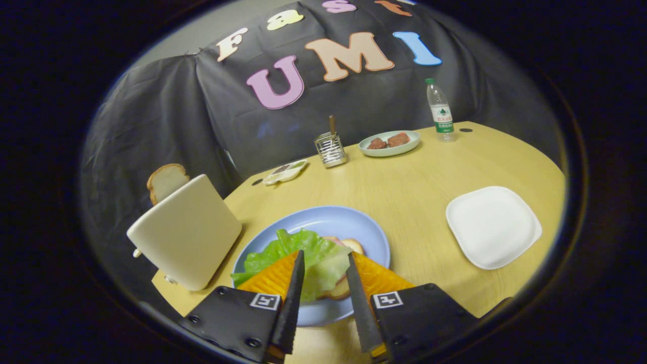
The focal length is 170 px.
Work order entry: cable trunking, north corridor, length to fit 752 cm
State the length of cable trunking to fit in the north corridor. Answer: 752 cm.
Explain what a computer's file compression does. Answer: It encodes data more compactly so that files take up less storage space.
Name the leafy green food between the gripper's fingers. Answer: Lettuce.
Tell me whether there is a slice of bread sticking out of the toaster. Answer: Yes, there is.
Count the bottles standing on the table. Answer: There is one bottle.
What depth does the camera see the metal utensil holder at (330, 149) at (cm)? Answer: 51.5
